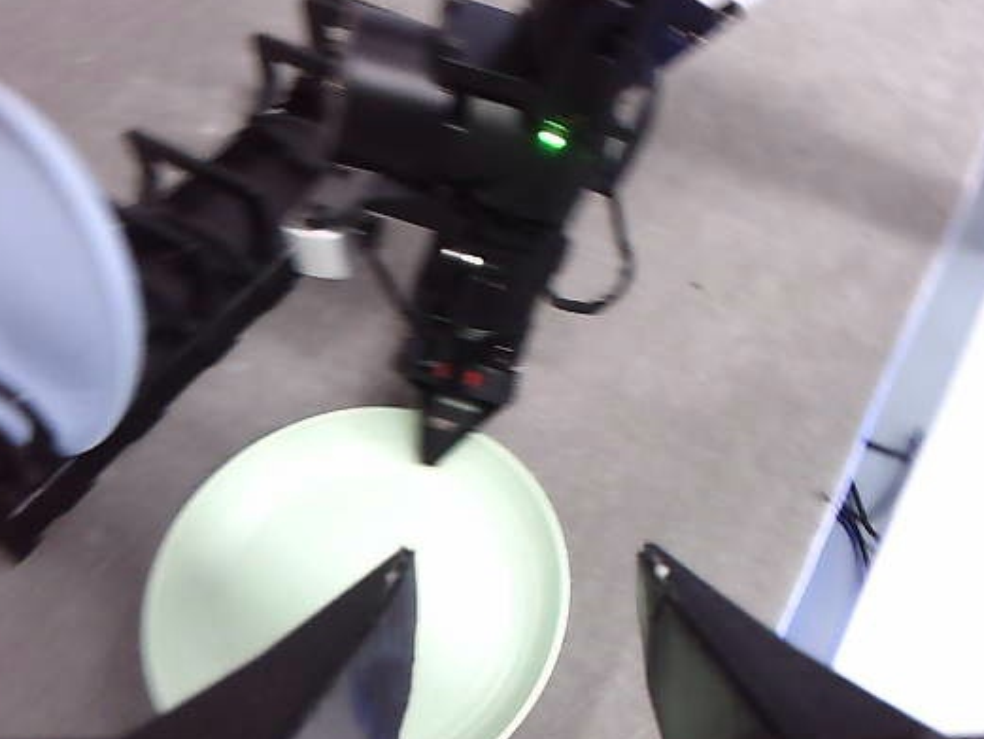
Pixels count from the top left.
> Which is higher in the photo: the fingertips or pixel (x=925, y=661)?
the fingertips
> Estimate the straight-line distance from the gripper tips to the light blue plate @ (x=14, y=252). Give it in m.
0.415 m
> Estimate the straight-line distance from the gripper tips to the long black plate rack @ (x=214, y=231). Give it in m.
0.431 m
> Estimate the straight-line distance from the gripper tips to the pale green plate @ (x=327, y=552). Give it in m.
0.337 m
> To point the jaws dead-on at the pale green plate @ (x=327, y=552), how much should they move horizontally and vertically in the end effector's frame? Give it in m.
left: 0.105 m, then down: 0.159 m
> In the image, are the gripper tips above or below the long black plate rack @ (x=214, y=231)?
below
